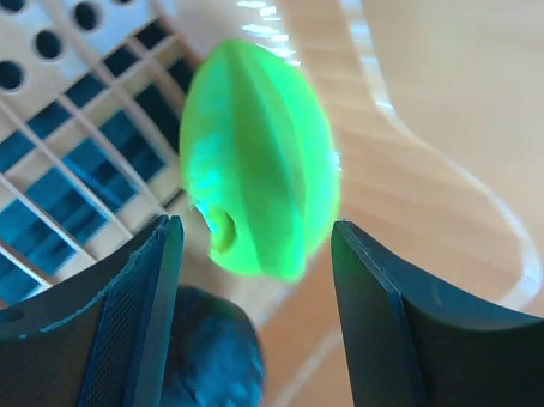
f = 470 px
So how far away from us is the spot at pixel <1, 269> in this picture, in centimeters? Format: JSON -> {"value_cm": 16.1}
So how far away from us is the spot at pixel <143, 283> in this picture, in centimeters? Format: JSON -> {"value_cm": 10.6}
So how far away from us is the spot at pixel <50, 59> in this picture, in centimeters? Format: JSON -> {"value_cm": 15.2}
So how far away from us is the spot at pixel <386, 6> in this picture, in centimeters? Format: JSON -> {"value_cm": 18.7}
So how far away from us is the spot at pixel <536, 104> in this picture, in centimeters? Format: JSON -> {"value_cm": 18.1}
